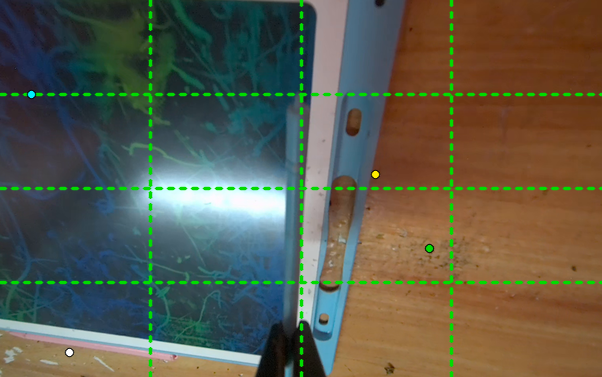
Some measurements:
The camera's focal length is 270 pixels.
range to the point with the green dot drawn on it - 119 millimeters
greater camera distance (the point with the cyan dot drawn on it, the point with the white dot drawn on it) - The point with the white dot drawn on it
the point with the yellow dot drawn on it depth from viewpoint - 106 millimeters
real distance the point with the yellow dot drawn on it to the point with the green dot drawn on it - 42 millimeters
